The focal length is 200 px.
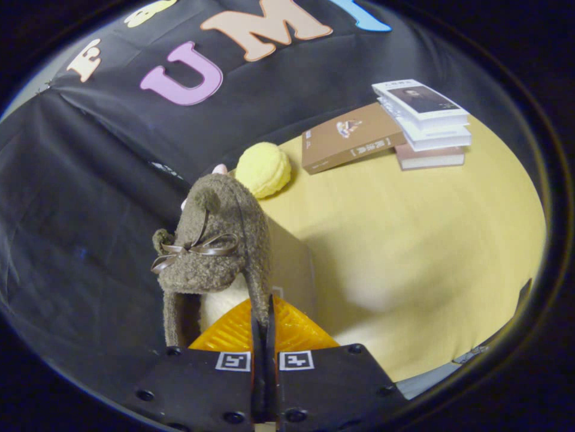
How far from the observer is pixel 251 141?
0.837 m

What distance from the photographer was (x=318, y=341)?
8.0 centimetres

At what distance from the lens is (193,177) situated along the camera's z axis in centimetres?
99.0

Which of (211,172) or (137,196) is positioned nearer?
(137,196)

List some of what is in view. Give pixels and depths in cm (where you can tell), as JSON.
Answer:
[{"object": "yellow fuzzy ball", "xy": [263, 169], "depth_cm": 48.0}, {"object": "yellow tabletop", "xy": [415, 239], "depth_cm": 31.3}, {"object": "fuzzy brown-grey shoe", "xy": [215, 239]}, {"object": "brown book", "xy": [350, 138], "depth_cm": 43.4}]

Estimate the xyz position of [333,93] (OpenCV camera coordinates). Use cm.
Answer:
(20.1, -55.4, 62.3)

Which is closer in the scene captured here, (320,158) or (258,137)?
(320,158)

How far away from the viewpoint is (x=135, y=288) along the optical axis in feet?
1.695

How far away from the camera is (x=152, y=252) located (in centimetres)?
66.6

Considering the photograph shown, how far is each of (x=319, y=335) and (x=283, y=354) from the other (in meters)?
0.030

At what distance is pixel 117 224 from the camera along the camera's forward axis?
557 millimetres

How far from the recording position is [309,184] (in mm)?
505

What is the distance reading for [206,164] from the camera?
36.43 inches

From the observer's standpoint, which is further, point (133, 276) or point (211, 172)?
point (211, 172)

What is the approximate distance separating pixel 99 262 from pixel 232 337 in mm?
708

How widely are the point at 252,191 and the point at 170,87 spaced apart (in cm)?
65.4

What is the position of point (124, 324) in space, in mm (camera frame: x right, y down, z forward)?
(-544, 426, 391)

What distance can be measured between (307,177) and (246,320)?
0.462 meters
